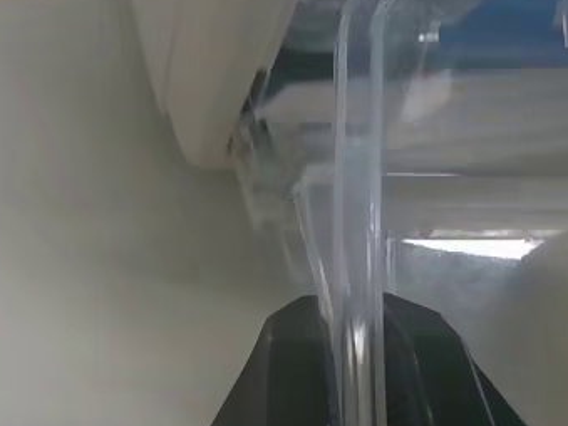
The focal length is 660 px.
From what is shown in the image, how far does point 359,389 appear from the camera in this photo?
8.2cm

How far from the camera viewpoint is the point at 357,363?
8.3 centimetres

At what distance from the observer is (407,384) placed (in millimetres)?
72

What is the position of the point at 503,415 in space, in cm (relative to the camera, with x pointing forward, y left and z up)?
(6.8, -2.3, -2.2)

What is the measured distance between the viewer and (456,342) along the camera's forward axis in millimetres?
79

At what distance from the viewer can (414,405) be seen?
0.226 ft

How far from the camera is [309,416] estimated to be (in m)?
0.066

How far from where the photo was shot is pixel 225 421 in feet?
0.225

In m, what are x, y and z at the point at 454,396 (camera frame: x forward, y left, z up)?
(0.069, -0.018, -0.020)

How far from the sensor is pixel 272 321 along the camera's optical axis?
0.083m

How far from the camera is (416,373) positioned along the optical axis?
0.072 m
